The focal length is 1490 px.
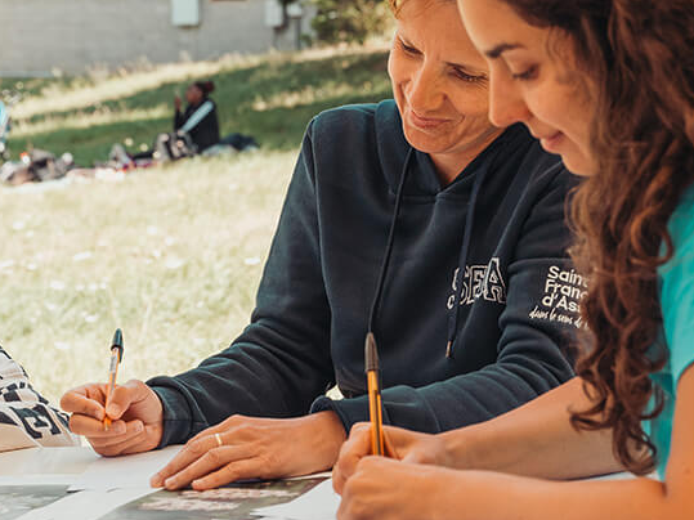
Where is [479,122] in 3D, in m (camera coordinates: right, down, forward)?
(0.20, -0.21, 2.27)

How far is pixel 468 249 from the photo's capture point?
2287 mm

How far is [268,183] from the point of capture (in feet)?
31.9

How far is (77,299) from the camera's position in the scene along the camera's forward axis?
6.94 m

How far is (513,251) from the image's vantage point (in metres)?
2.23

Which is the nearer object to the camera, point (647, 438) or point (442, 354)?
point (647, 438)

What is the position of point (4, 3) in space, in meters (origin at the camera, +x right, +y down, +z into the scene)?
(-5.53, -4.17, 23.77)

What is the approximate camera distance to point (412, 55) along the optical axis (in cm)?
223

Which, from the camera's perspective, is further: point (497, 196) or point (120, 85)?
point (120, 85)

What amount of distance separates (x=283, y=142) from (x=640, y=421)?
10.4 meters

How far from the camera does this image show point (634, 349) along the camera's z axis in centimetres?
136

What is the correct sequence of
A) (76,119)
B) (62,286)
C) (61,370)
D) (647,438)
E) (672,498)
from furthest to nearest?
(76,119) → (62,286) → (61,370) → (647,438) → (672,498)

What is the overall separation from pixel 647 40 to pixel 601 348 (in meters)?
0.30

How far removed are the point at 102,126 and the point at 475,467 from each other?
42.5 ft

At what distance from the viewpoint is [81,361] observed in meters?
6.00

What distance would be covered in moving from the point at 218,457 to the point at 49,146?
11.9 metres

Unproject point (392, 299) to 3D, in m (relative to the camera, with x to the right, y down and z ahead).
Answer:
(0.07, 0.06, 2.37)

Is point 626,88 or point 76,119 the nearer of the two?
point 626,88

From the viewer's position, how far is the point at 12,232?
9.17m

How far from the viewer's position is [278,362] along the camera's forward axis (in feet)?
8.05

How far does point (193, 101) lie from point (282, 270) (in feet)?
33.0

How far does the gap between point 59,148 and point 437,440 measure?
39.0ft

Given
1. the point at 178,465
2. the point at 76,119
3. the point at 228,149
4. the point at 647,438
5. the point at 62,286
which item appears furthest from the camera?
the point at 76,119
